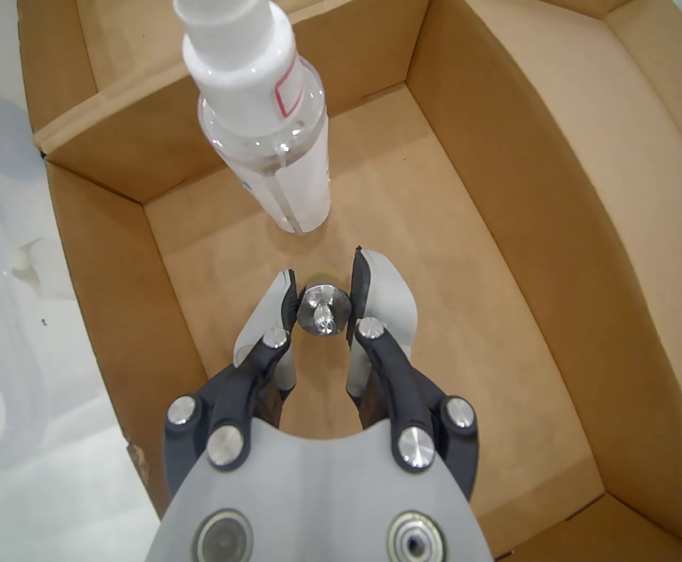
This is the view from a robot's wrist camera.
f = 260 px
Query: Checking: how far is the box floor at [479, 329] from pixel [502, 456]? Roughly is fine.
Result: 8 cm
Query: Checking: how far is pixel [108, 128] from the bottle at [266, 122]? Roughly is fine.
Result: 10 cm
Query: Checking: how far is pixel [149, 474] from pixel [423, 198]? Roughly is fine.
Result: 19 cm
Query: Checking: how far is pixel [248, 92] from pixel [111, 42]? Roughly is fine.
Result: 25 cm
